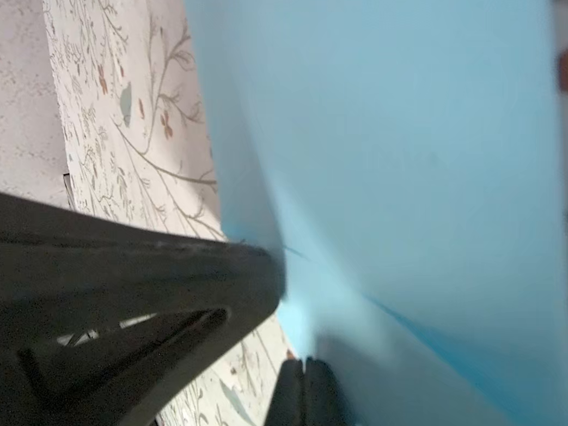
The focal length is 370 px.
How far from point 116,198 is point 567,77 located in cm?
28.3

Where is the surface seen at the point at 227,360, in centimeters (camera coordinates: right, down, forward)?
(-2.3, 5.6, 16.0)

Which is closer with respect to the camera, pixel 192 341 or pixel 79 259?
pixel 79 259

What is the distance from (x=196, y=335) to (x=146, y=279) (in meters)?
0.026

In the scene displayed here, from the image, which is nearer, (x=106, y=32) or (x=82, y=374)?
(x=82, y=374)

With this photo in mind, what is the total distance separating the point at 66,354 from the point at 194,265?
0.052 m

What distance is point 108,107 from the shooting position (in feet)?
0.764

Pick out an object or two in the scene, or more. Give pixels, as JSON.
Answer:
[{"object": "paper", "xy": [380, 81]}]

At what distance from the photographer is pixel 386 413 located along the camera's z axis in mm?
78

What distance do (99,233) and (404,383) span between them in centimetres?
7.2

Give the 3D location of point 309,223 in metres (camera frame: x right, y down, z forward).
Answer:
(0.006, 0.002, 0.087)

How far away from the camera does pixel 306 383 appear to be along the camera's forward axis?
3.42 inches

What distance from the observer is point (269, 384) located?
0.131 metres

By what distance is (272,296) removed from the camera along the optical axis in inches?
4.04

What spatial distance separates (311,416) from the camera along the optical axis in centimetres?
7.7

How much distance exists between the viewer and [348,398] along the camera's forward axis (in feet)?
0.291

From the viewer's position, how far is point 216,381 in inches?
7.03

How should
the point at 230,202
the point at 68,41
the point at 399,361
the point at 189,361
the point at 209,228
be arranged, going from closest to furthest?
1. the point at 399,361
2. the point at 189,361
3. the point at 230,202
4. the point at 209,228
5. the point at 68,41
